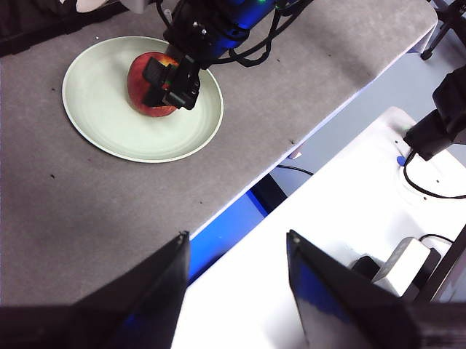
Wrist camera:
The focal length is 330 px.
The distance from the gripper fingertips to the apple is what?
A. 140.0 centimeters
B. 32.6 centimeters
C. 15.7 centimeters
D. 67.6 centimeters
B. 32.6 centimeters

